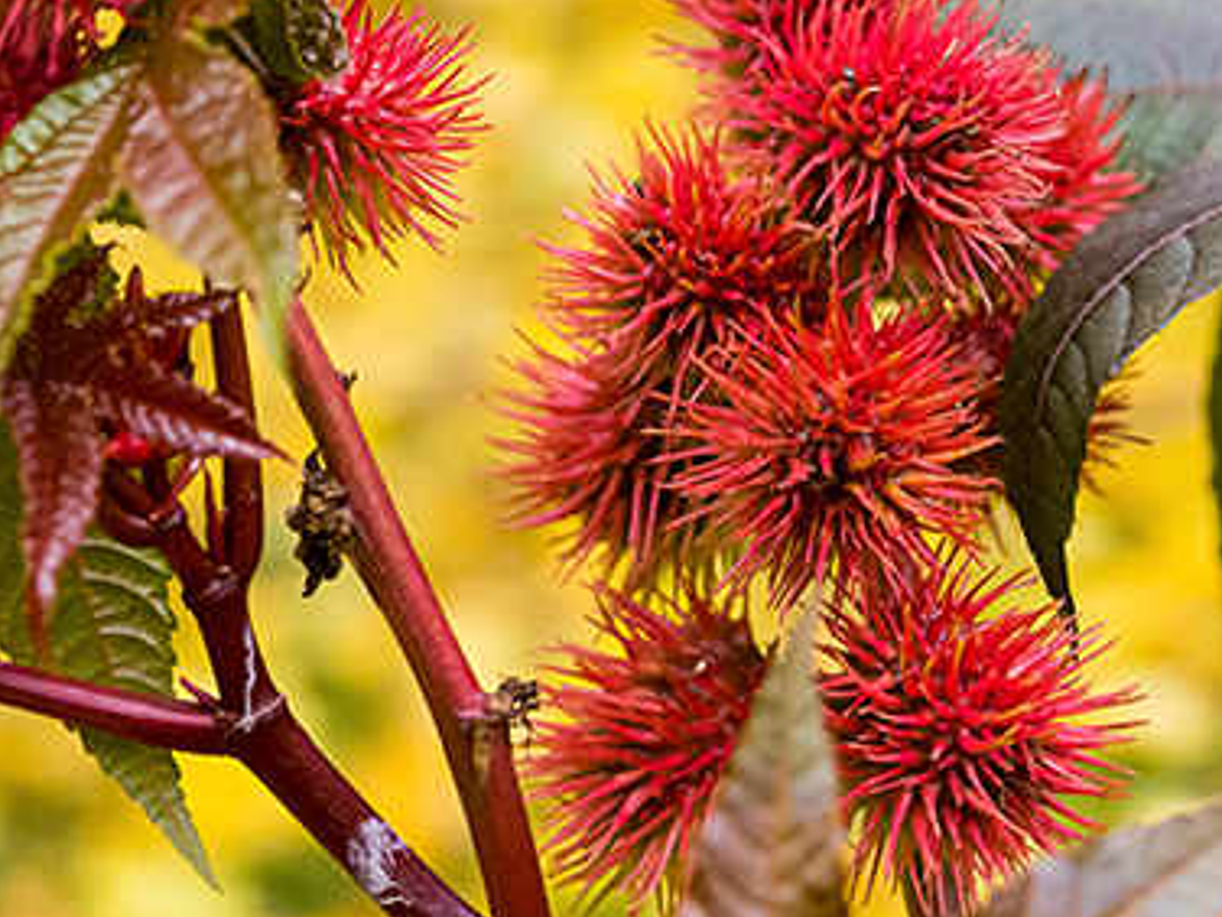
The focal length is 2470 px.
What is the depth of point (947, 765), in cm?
22.2
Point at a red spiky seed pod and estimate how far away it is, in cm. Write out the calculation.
Pixel: (966, 733)
Endpoints: (957, 573), (970, 905)
Size in the image = √((970 - 957)² + (905 - 573)²) = 332 px
Physical size ≈ 3.0 cm
Distance from the camera = focal length · physical size / size in the image = 2470 · 3.0 / 332 = 22.3 cm
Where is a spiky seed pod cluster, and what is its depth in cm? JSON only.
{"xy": [820, 369], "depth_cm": 22.1}
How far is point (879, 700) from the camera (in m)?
0.222
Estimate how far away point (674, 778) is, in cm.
22.6
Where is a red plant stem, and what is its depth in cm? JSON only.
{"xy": [303, 756], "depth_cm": 21.7}
